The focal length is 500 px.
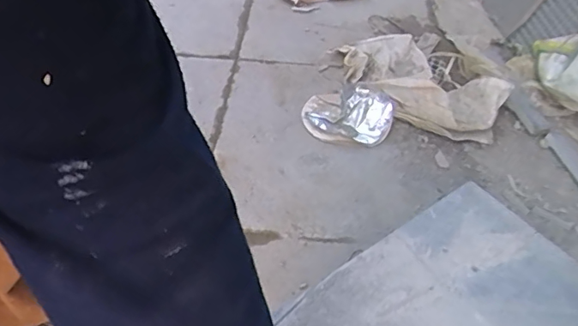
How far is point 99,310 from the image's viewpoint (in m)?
0.189

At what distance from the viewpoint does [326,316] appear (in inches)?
20.32

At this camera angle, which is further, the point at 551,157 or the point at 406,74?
the point at 406,74

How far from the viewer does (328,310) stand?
0.520 meters

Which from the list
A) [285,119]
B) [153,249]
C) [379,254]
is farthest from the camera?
[285,119]

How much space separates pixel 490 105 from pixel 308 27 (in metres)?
0.597

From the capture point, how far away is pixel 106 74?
16.6 cm

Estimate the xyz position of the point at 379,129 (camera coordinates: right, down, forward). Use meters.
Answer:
(0.210, -0.077, 1.158)

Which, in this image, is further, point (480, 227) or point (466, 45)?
point (466, 45)

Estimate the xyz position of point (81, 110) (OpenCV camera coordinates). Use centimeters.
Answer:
(-6.7, -1.7, 16.1)

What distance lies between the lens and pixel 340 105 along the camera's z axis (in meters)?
1.222

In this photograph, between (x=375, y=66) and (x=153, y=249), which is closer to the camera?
(x=153, y=249)

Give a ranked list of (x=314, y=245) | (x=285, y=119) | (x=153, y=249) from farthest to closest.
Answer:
(x=285, y=119) > (x=314, y=245) > (x=153, y=249)

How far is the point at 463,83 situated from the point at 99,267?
1.179 metres

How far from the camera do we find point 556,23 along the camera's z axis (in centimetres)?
119.0

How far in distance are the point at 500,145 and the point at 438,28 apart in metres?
0.457

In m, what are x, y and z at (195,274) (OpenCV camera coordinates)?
(-0.035, 0.042, 0.187)

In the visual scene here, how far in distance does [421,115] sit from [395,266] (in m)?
0.660

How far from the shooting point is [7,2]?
139mm

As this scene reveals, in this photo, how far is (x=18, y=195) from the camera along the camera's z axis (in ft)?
0.570

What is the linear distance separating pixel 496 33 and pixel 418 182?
0.550m

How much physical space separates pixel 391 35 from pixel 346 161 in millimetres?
467

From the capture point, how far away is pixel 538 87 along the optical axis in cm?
118.9
